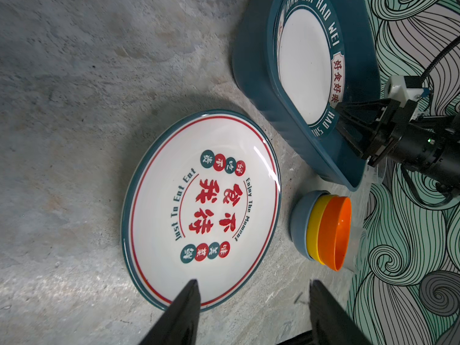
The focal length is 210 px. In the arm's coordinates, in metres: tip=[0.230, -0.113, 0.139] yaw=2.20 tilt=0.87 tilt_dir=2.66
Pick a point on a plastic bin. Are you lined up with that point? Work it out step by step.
Plastic bin: pixel (331, 160)
Going straight down, the gripper lands at: (151, 224)
Error right in the image ≈ 0.225 m
Error up in the image ≈ 0.040 m
Image right, in the arm's axes = (cos(yaw), sin(yaw)) = (cos(2.20), sin(2.20)) = (-0.589, 0.808)
Image up, in the arm's axes = (-sin(yaw), cos(yaw)) = (-0.808, -0.589)
Move = error right × image right + error up × image up = 0.225 × (-0.589, 0.808) + 0.040 × (-0.808, -0.589) = (-0.165, 0.158) m
Target = tip + move = (0.230, -0.113) + (-0.165, 0.158) = (0.065, 0.045) m
Length of the move = √((-0.165)² + 0.158²) = 0.228 m
Lined up (within 0.02 m)? 0.228 ≥ 0.02, so no
